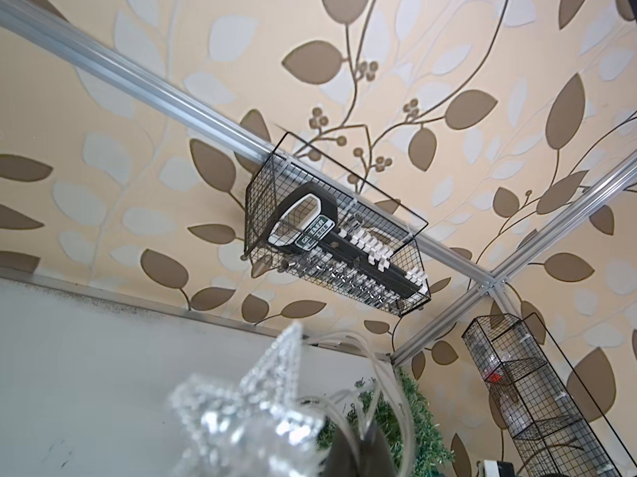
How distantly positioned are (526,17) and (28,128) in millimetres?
756

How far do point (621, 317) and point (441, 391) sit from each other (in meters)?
0.508

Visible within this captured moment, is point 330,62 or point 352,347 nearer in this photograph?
point 330,62

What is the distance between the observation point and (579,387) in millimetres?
701

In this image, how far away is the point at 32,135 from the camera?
550mm

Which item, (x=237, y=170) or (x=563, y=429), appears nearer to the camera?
(x=237, y=170)

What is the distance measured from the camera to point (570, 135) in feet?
2.230

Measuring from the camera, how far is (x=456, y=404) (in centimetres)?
94.4

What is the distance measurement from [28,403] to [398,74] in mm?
730

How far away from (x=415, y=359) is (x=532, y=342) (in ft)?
1.332

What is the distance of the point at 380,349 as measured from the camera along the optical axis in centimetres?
110.8

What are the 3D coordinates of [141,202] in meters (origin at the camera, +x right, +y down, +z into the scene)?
(-0.298, -0.056, 0.641)

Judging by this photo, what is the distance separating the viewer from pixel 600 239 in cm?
76.1

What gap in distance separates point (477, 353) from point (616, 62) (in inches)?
24.26

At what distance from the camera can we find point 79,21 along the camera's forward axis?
0.472 m

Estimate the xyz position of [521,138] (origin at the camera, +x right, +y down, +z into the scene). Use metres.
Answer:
(0.417, -0.192, 0.667)

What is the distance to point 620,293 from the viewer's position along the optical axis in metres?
0.693

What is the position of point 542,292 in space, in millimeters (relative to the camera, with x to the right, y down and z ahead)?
(585, 132, 833)

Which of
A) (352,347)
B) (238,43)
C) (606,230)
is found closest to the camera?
(238,43)

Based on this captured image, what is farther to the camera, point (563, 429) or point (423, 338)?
point (423, 338)

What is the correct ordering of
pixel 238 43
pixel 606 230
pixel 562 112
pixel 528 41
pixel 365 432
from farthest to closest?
pixel 606 230
pixel 562 112
pixel 528 41
pixel 238 43
pixel 365 432

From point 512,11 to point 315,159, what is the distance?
381 millimetres

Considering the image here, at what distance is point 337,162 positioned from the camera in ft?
2.103
